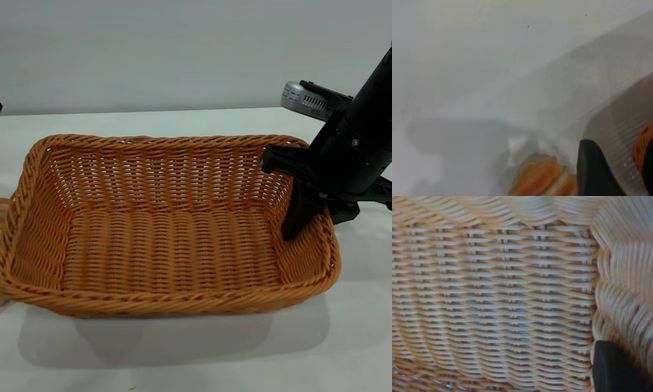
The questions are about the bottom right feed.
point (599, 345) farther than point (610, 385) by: 32 mm
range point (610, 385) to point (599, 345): 34 mm
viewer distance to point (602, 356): 109 mm
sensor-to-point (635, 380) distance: 92 mm
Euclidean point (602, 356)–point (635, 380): 19 mm
